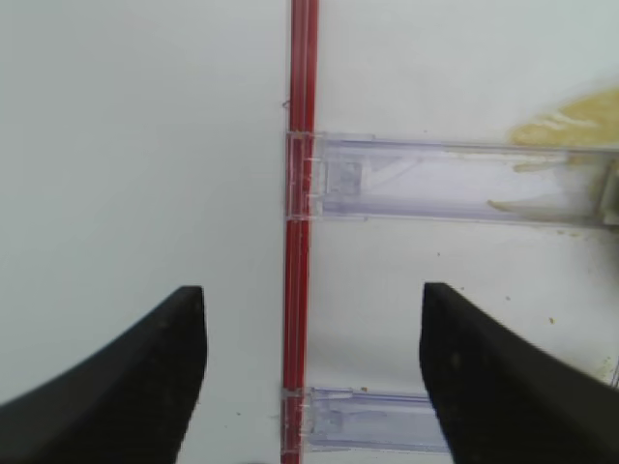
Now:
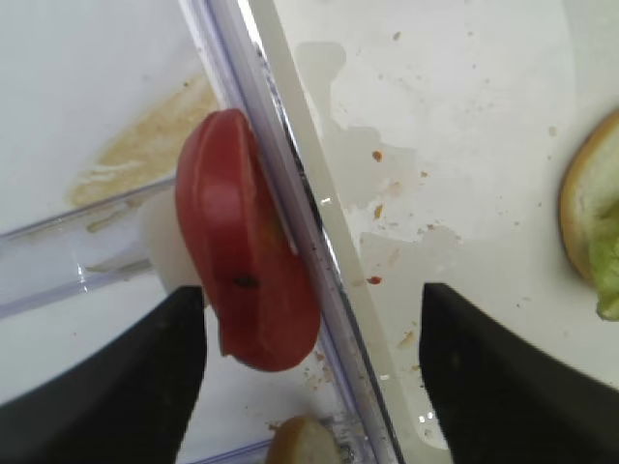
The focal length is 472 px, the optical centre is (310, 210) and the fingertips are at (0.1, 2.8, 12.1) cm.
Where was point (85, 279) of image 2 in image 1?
[480, 211]
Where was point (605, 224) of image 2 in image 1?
out of view
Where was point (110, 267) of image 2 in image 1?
[512, 209]
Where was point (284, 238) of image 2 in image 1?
out of view
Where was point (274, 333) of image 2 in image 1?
out of view
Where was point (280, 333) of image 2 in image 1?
out of view
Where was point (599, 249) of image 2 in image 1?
out of view
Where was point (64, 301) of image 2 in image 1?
[443, 222]
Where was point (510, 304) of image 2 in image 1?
out of view
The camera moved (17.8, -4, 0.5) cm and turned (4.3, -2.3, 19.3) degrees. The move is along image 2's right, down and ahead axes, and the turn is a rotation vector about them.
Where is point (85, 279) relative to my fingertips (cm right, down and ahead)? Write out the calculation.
Same point in image 1: (480, 211)
Lens distortion: small
Without the rotation = (480, 211) rotated by (-4.3, 2.3, -19.3) degrees = (498, 186)
Parallax in x = 498 − 85 = 413 px
Pixels from centre = 498 − 310 = 188 px
Depth = (focal length × move right − pixels from centre × move ahead) / parallax = (472 × 17.8 − 188 × 0.5) / 413 = (8401.6 − 94) / 413 = 8307.6 / 413 = 20.1 cm
Right of the camera = (x − centre x) × depth / focal length = (85 − 310) × 20.1 / 472 = -9.6 cm
Down from the camera = (y − centre y) × depth / focal length = (279 − 210) × 20.1 / 472 = 2.9 cm
Offset = (right, down, depth) − fingertips = (-9.6, 2.9, 20.1) − (0.1, 2.8, 12.1) = (-9.7, 0.1, 8.0) cm
Between the fingers? no
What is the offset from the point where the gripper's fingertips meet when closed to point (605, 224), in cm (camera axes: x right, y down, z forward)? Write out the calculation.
Same point in image 1: out of view, so can't triangulate
Depth ≈ 18.1 cm
Right of the camera = (x − centre x) × depth / focal length = (605 − 310) × 18.1 / 472 = 11.3 cm
Down from the camera = (y − centre y) × depth / focal length = (224 − 210) × 18.1 / 472 = 0.5 cm
Offset = (right, down, depth) − fingertips = (11.3, 0.5, 18.1) − (0.1, 2.8, 12.1) = (11.2, -2.3, 6.0) cm
Between the fingers? no
